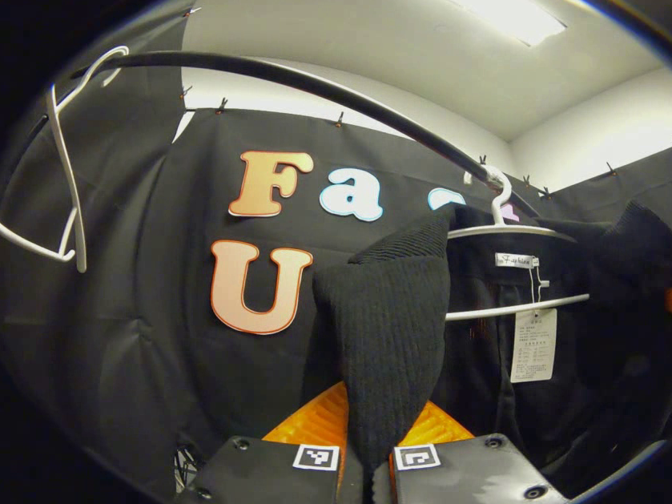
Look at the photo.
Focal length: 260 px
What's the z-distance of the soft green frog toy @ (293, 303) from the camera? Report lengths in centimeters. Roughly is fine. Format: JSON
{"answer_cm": null}
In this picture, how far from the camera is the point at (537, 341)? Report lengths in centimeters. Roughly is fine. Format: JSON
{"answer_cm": 18}
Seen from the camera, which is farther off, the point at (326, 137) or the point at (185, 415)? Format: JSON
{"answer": "point at (326, 137)"}
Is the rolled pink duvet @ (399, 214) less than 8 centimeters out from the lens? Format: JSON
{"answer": null}
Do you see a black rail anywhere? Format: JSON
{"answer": true}
